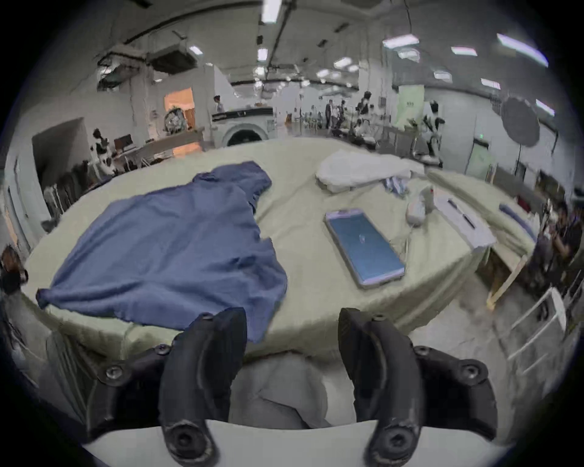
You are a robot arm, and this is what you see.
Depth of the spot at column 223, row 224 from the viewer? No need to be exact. 0.25m.
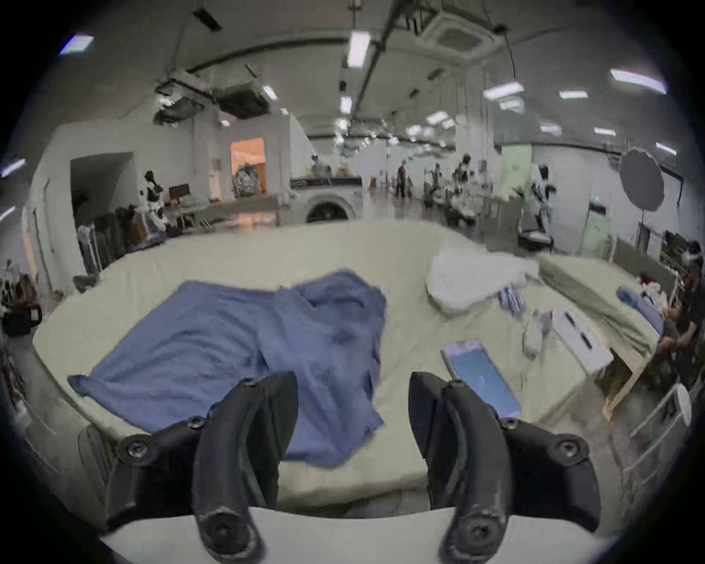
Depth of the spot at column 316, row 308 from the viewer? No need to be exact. 0.39m.
